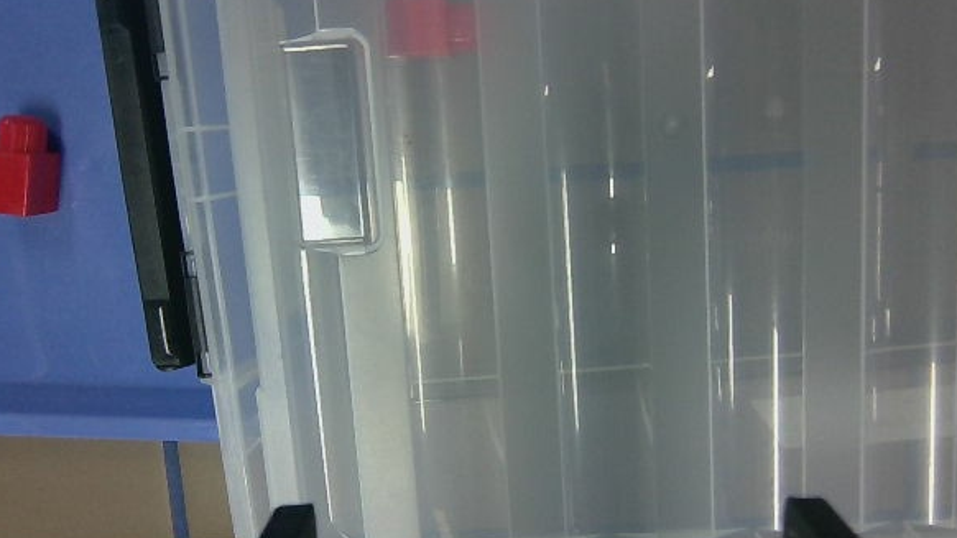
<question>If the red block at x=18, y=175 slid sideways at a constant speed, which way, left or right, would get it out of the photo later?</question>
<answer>right</answer>
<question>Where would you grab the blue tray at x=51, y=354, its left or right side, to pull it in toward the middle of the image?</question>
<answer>right</answer>
